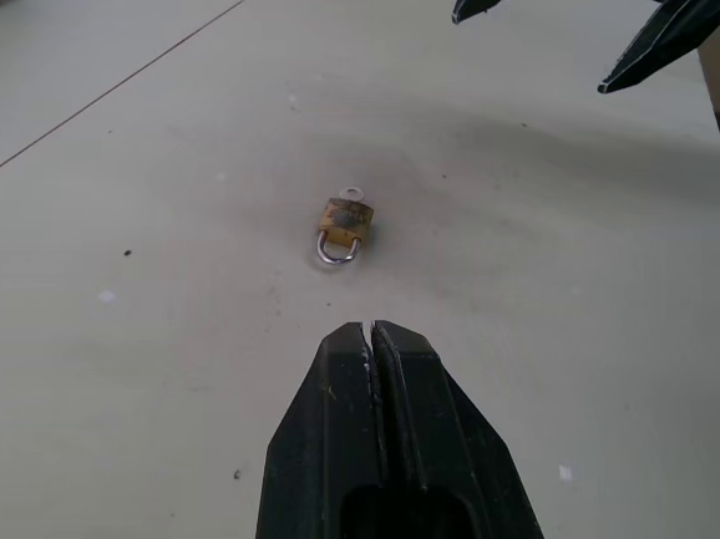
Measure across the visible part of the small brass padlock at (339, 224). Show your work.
True size ≈ 2.2 cm
Edges: (322, 219), (367, 234)
Size in pixels = √((367 − 322)² + (234 − 219)²) = 47 px
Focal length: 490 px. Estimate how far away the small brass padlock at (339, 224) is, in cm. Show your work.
Distance = focal length × true size / size in pixels = 490 × 2.2 / 47 = 22.9 cm
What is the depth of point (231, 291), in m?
0.213
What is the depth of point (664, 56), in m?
0.175
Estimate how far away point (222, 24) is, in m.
0.376
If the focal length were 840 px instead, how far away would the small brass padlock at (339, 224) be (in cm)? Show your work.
Distance = focal length × true size / size in pixels = 840 × 2.2 / 47 = 39.3 cm
